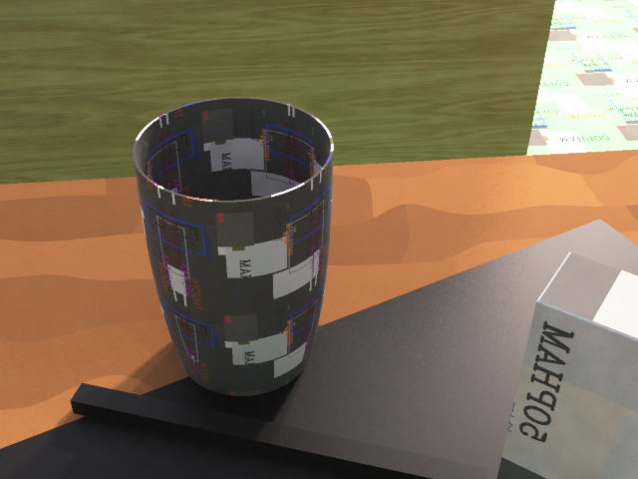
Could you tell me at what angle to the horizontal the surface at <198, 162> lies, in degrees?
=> 89
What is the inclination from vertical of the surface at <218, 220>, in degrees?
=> 0
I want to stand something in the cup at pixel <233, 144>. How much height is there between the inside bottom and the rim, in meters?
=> 0.128
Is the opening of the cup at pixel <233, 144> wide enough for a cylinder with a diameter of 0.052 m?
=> yes
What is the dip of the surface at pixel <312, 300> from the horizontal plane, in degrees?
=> 85
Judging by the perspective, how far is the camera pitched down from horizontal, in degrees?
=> 38
